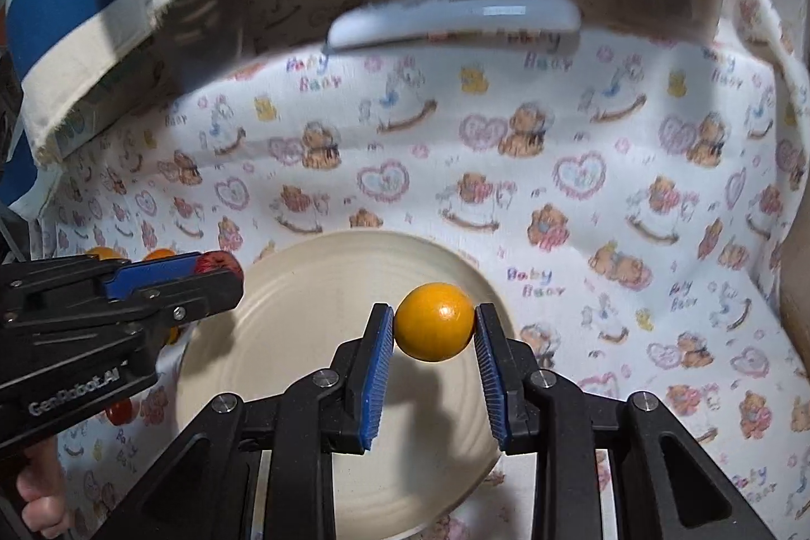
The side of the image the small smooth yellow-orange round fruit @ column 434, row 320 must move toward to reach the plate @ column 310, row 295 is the left.
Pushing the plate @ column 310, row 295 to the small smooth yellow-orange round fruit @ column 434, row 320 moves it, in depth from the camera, closer
